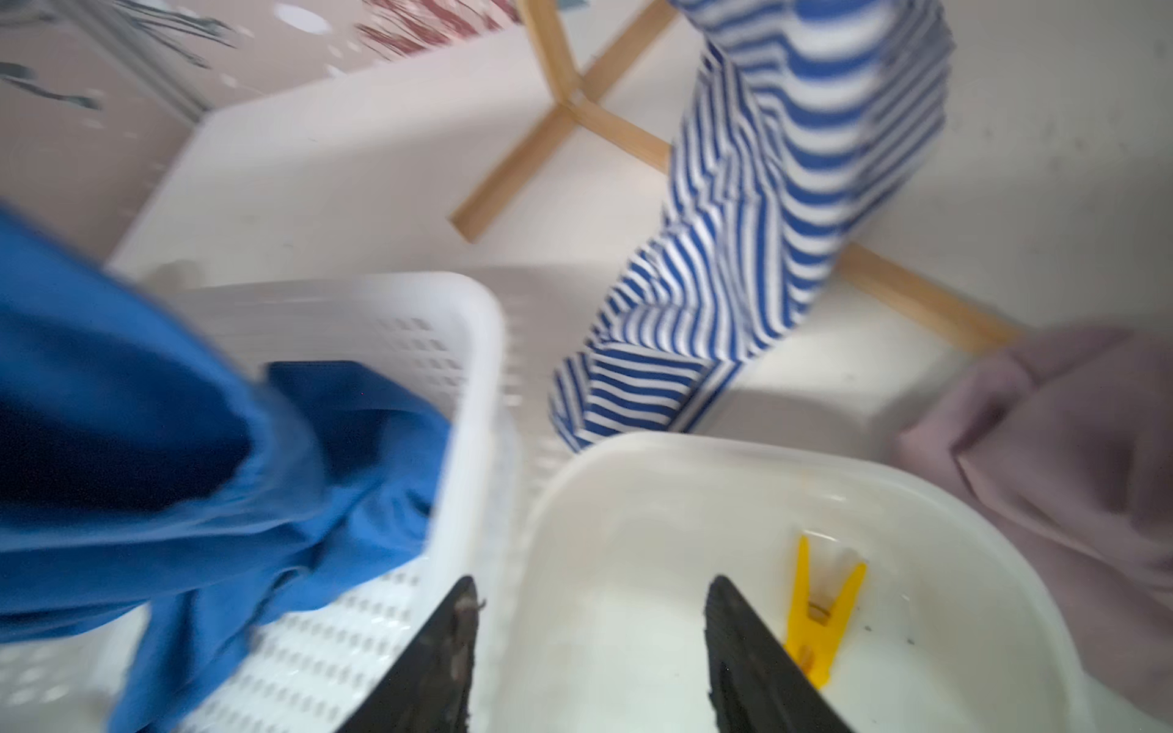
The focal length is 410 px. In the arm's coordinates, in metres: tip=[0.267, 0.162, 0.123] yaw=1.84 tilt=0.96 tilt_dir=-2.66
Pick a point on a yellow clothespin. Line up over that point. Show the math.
Yellow clothespin: pixel (816, 627)
Going straight down, the gripper lands at: (658, 590)
Offset right in the picture: about 0.063 m
Offset up in the picture: about -0.011 m
Picture right, in the arm's axes = (cos(yaw), sin(yaw)) = (cos(1.84), sin(1.84)) = (-0.266, 0.964)
Picture up, in the arm's axes = (-sin(yaw), cos(yaw)) = (-0.964, -0.266)
Move = offset right * picture right + offset up * picture up = 0.063 * (-0.266, 0.964) + (-0.011) * (-0.964, -0.266) = (-0.006, 0.064) m
New position = tip + move = (0.267, 0.162) + (-0.006, 0.064) = (0.261, 0.226) m
Length of the move = sqrt((-0.006)^2 + 0.064^2) = 0.064 m
Already lined up (within 0.02 m)? 0.064 >= 0.02, so no
